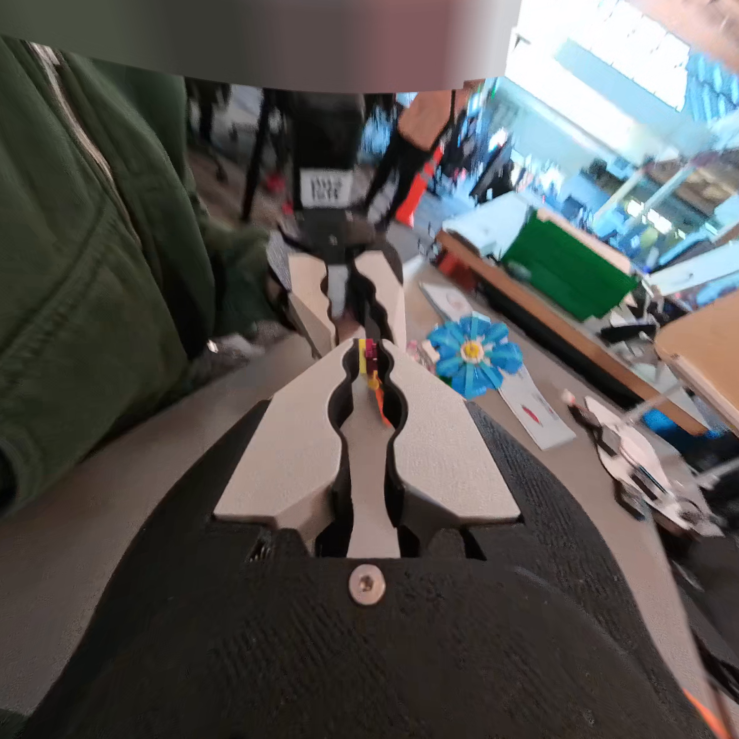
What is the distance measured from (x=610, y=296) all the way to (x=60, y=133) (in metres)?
0.91

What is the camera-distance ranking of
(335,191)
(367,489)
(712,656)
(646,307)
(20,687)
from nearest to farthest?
(20,687) → (335,191) → (367,489) → (712,656) → (646,307)

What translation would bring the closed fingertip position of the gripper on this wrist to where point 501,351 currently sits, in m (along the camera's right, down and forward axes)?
(0.166, -0.009, 0.236)

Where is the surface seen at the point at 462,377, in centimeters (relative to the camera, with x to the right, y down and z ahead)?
(11.5, 1.0, 38.4)

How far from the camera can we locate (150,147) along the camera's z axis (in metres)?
0.19

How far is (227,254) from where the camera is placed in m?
0.31

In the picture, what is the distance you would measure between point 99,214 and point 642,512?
2.233ft

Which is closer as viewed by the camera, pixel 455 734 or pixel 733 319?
pixel 455 734

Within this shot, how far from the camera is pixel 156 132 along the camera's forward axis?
0.23 metres

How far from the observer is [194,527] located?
0.205ft

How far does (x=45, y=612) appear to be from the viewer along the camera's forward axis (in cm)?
16.0

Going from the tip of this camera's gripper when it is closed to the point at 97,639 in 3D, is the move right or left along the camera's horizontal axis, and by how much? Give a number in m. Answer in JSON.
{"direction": "left", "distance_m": 0.041}

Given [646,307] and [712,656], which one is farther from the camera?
[646,307]

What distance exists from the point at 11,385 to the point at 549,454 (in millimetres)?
553

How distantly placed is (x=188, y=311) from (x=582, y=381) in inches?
31.54

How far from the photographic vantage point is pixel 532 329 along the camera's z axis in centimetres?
77.7

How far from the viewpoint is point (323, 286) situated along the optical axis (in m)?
0.21

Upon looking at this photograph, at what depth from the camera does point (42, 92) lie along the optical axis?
0.484 feet

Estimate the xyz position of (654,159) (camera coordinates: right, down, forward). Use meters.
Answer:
(4.509, -3.316, 4.905)

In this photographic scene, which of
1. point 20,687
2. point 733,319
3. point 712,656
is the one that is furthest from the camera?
point 733,319

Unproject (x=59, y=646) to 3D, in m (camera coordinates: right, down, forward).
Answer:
(-0.156, 0.139, 0.156)

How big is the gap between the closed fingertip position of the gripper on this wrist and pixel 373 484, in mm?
190

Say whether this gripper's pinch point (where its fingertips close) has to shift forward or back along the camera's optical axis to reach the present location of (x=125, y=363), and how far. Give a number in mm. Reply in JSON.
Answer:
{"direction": "forward", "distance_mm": 23}

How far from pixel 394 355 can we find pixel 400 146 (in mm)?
2042

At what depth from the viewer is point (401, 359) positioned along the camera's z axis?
0.381 feet

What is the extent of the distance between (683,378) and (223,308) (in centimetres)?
72.4

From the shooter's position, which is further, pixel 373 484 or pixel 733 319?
pixel 733 319
